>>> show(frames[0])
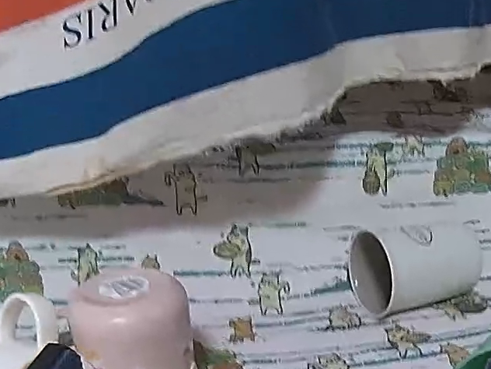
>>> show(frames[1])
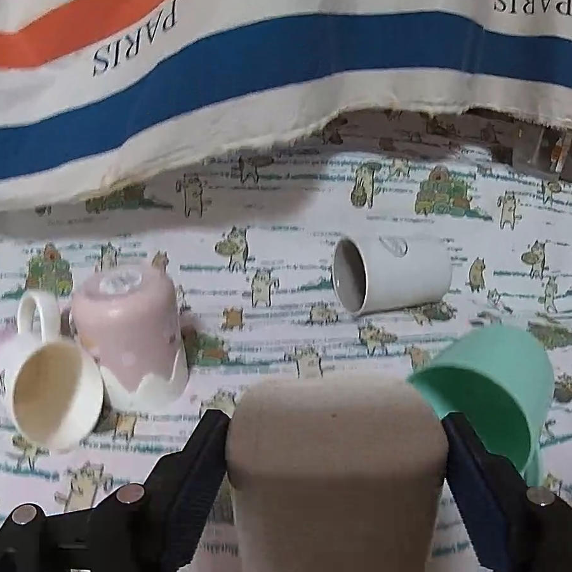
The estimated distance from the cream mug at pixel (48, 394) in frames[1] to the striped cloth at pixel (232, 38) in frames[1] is 317 mm.
